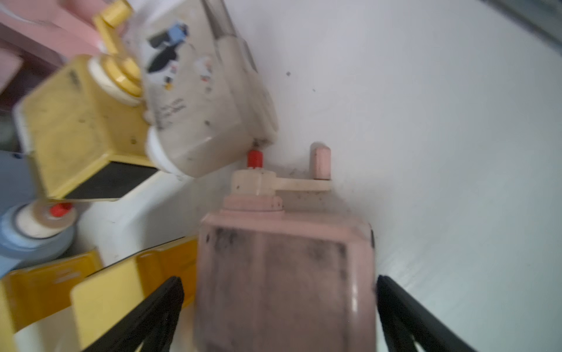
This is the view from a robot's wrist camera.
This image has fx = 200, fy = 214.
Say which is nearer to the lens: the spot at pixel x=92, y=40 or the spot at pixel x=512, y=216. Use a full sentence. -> For the spot at pixel x=92, y=40 versus the spot at pixel x=512, y=216, closer to the camera is the spot at pixel x=512, y=216.
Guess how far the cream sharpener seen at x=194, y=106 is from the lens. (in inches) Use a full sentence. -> The estimated depth of the cream sharpener seen at x=194, y=106 from the camera is 4.2 inches.
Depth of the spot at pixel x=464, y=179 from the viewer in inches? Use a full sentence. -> The distance between the lens and the spot at pixel x=464, y=179 is 4.5 inches.
